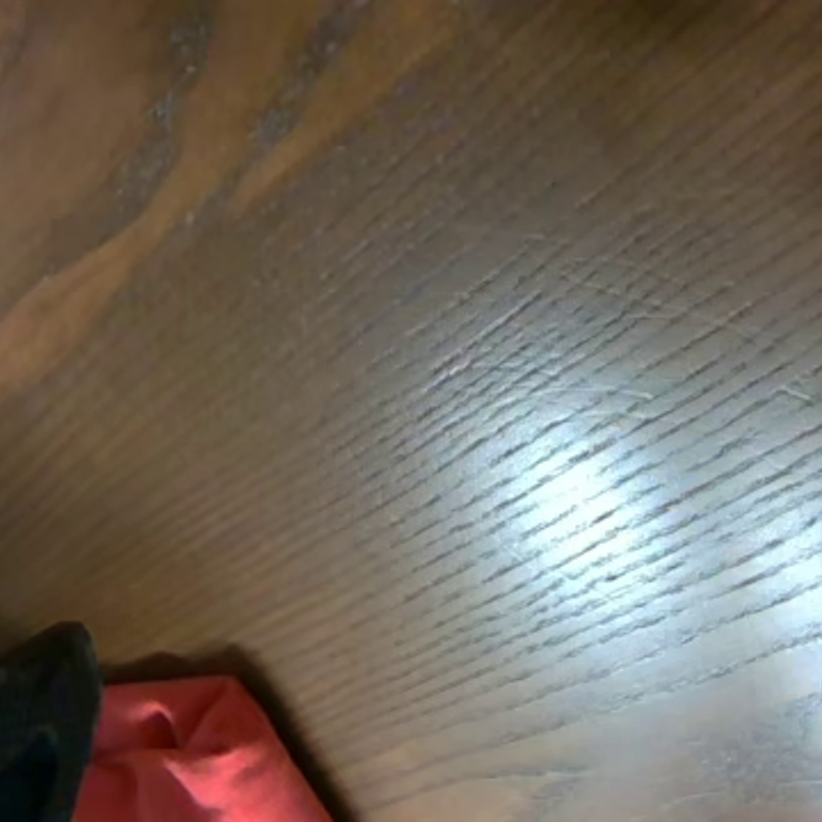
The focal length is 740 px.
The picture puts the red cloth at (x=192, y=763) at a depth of 21.2 centimetres.
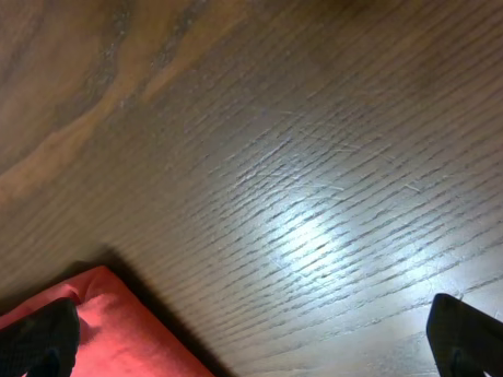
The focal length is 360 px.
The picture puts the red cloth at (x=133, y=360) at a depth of 20.4 centimetres.
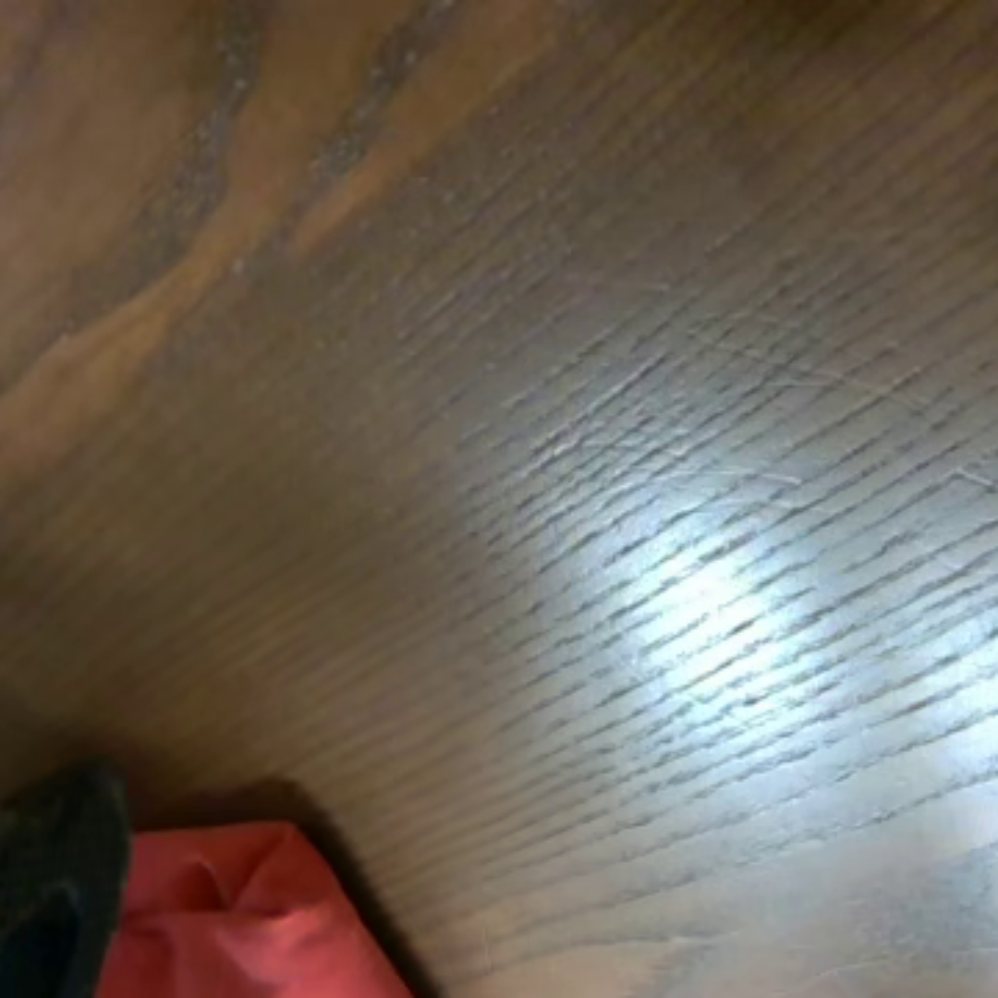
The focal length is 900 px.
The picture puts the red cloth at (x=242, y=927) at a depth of 21.5 centimetres.
